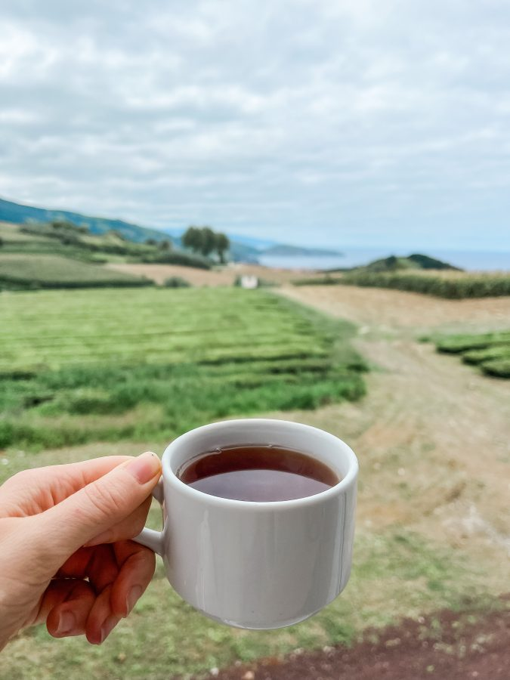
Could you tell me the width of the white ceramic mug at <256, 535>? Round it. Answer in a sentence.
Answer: To fit around the white ceramic mug at <256, 535>, the fingers should spread 0.09 m.
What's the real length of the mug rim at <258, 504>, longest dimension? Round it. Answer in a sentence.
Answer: End to end, the mug rim at <258, 504> spans about 0.08 m.
